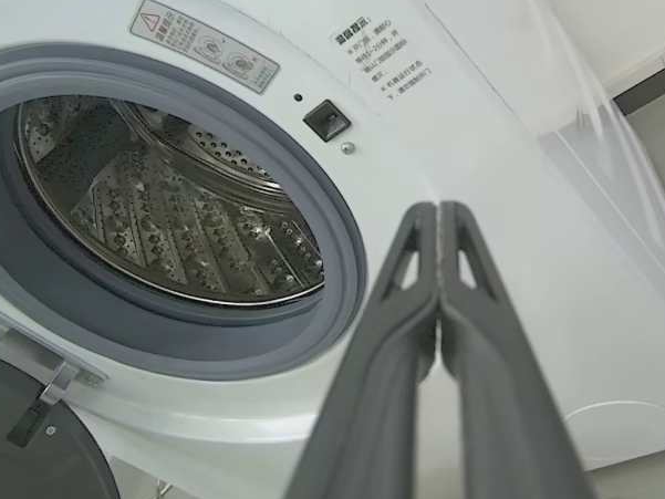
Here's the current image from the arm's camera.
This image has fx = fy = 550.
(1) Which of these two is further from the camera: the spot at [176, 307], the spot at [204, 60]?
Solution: The spot at [176, 307].
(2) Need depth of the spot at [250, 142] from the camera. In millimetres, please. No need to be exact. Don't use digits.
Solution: Three hundred fifty-five millimetres.
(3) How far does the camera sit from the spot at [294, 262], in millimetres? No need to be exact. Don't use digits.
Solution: Eight hundred thirty millimetres.
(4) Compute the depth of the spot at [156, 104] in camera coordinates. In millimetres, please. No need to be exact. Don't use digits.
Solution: Three hundred fifty-three millimetres.
